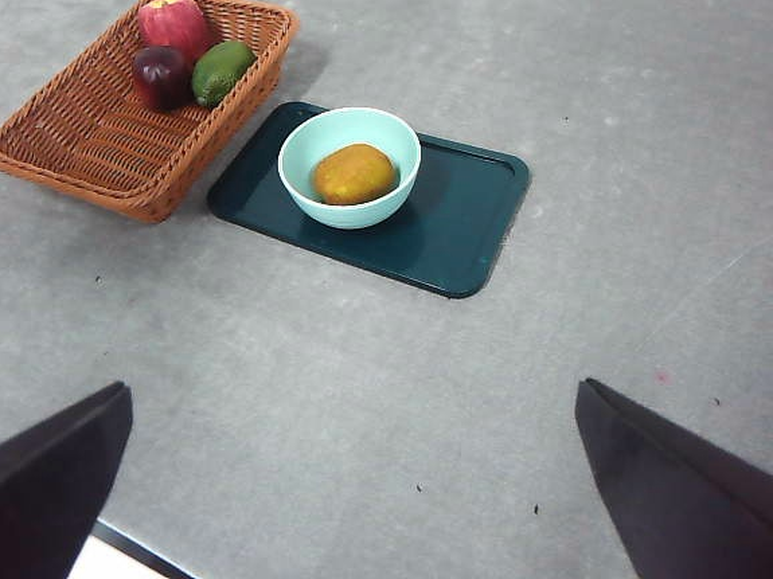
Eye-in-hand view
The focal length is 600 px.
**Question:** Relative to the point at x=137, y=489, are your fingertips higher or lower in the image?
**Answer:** higher

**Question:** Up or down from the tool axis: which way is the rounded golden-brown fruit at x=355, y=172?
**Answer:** down

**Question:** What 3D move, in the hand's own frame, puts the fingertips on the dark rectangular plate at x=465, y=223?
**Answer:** right: 9.7 centimetres; down: 9.2 centimetres; forward: 39.3 centimetres

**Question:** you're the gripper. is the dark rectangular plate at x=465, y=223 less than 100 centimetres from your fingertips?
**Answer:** yes

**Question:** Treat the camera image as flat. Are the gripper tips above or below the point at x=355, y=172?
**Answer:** below

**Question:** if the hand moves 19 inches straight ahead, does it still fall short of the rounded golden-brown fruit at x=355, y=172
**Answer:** no

